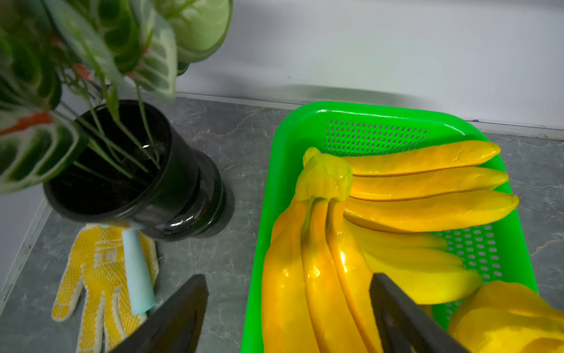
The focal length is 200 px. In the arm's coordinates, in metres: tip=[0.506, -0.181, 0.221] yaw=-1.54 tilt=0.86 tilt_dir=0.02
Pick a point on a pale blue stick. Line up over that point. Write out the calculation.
Pale blue stick: pixel (137, 268)
Going straight down, the gripper lands at: (283, 277)
Gap right in the image ~ -0.191 m
Gap up in the image ~ 0.001 m
Image right, in the arm's axes = (cos(yaw), sin(yaw)) = (cos(-1.54), sin(-1.54)) = (0.031, -1.000)
Image up, in the arm's axes = (-sin(yaw), cos(yaw)) = (1.000, 0.031)
Move = gap right * image right + gap up * image up = -0.191 * (0.031, -1.000) + 0.001 * (1.000, 0.031) = (-0.005, 0.191) m
Target = tip + move = (0.506, -0.181) + (-0.005, 0.191) = (0.501, 0.010) m
Length of the move = sqrt((-0.005)**2 + 0.191**2) = 0.191 m
Lined up to begin with (within 0.02 m)? 0.191 >= 0.02, so no
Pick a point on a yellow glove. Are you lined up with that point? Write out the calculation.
Yellow glove: pixel (100, 275)
Going straight down, the gripper lands at: (283, 277)
Gap right in the image ~ -0.251 m
Gap up in the image ~ -0.007 m
Image right, in the arm's axes = (cos(yaw), sin(yaw)) = (cos(-1.54), sin(-1.54)) = (0.031, -1.000)
Image up, in the arm's axes = (-sin(yaw), cos(yaw)) = (1.000, 0.031)
Move = gap right * image right + gap up * image up = -0.251 * (0.031, -1.000) + (-0.007) * (1.000, 0.031) = (-0.015, 0.251) m
Target = tip + move = (0.506, -0.181) + (-0.015, 0.251) = (0.491, 0.070) m
Length of the move = sqrt((-0.015)**2 + 0.251**2) = 0.251 m
Lined up (within 0.02 m)? 0.251 >= 0.02, so no
